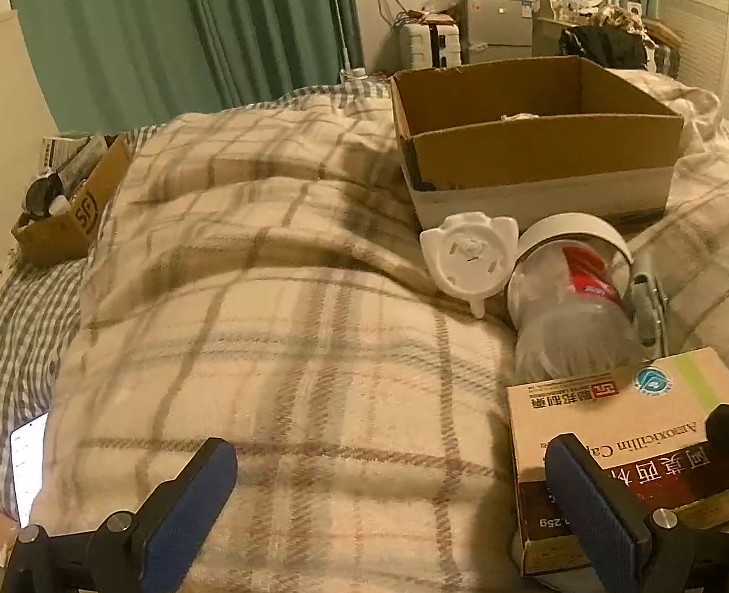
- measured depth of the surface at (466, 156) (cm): 21.8
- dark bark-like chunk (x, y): not visible
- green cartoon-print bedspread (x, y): not in view
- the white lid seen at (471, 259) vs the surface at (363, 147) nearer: white lid seen at (471, 259)
